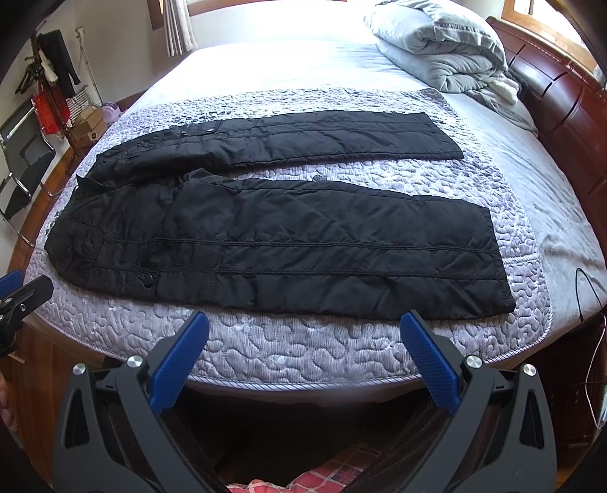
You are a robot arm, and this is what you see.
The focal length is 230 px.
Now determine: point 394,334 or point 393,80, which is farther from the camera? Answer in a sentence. That would be point 393,80.
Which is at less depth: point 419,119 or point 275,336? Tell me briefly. Going with point 275,336.
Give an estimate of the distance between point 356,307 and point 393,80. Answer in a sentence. That's roughly 916 millimetres.
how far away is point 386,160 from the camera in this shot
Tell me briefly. Depth: 408 millimetres.
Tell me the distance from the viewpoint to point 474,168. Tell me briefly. Around 428 millimetres.
